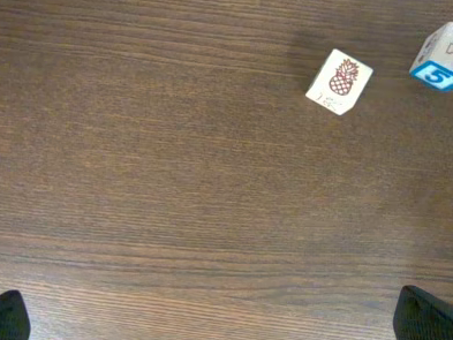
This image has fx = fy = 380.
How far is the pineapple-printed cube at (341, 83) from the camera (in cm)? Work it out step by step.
True size ≈ 3.0 cm
Endpoints: (320, 71), (359, 94)
Size in the image = √((359 − 320)² + (94 − 71)²) = 45 px
Distance from the camera = focal length × true size / size in the image = 380 × 3.0 / 45 = 25.3 cm
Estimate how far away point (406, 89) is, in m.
0.279
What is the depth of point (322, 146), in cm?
28.0
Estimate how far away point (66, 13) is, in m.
0.294
